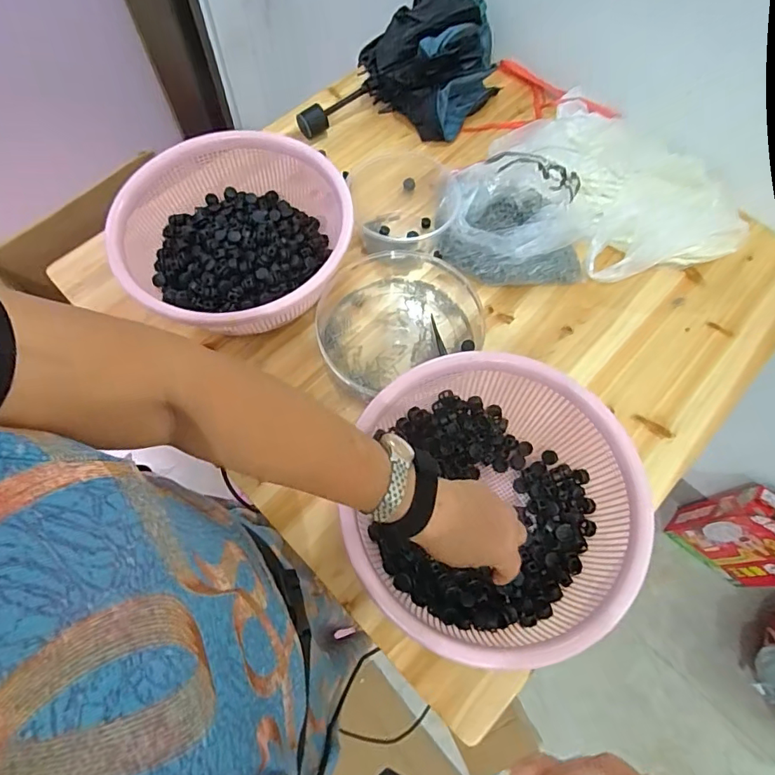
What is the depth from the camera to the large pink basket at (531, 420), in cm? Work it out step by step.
Edges: (499, 352), (499, 670)
Actual size across the line of sight ≈ 31.9 cm
Apparent size = 670 - 352 = 318 px
Focal length ≈ 490 px
Depth = focal length * actual size / apparent size = 490 * 31.9 / 318 = 49.2 cm
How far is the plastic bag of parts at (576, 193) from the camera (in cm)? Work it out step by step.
Edges: (441, 235), (748, 226)
Actual size across the line of sight ≈ 41.3 cm
Apparent size = sqrt((748 - 441)^2 + (235 - 226)^2) = 307 px
Depth = focal length * actual size / apparent size = 490 * 41.3 / 307 = 65.9 cm
